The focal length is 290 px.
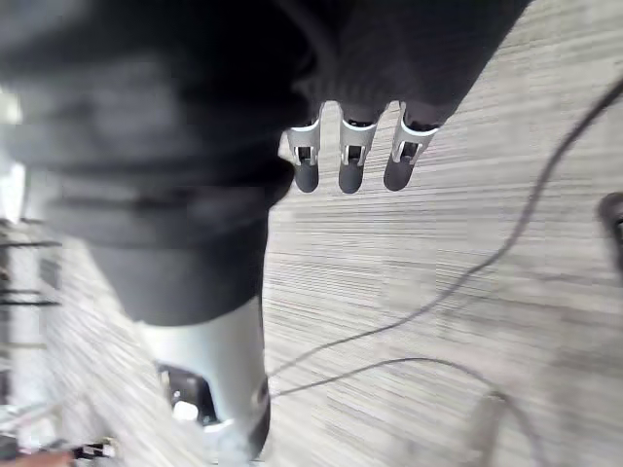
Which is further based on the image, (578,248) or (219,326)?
(578,248)

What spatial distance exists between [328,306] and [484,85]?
56.3 centimetres

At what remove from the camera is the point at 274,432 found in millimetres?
854

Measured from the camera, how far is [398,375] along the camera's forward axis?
24.85 inches

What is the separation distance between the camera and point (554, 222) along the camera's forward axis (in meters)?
0.49

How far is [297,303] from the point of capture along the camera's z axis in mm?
802

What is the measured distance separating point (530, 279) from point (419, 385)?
11.45 inches

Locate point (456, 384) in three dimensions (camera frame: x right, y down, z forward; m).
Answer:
(0.290, 0.273, 0.566)

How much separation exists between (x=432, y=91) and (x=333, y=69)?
28 millimetres

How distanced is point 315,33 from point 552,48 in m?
0.67

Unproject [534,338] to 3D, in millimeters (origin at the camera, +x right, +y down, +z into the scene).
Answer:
(389, 162, 498)

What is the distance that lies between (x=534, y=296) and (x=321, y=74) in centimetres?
59.9

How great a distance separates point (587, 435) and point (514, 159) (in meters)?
0.46

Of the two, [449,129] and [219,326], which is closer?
[219,326]

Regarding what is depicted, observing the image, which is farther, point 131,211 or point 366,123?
point 366,123

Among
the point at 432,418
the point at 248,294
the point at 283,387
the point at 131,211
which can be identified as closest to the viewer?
the point at 131,211

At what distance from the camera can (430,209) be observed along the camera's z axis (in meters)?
0.60

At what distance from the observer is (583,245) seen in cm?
46.3

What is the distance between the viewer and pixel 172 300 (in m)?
0.07

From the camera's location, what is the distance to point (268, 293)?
0.87 m

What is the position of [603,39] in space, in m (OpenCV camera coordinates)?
(0.472, -0.320, 0.452)

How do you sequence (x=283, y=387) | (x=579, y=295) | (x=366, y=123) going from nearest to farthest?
1. (x=366, y=123)
2. (x=579, y=295)
3. (x=283, y=387)

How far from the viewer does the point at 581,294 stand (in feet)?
1.52
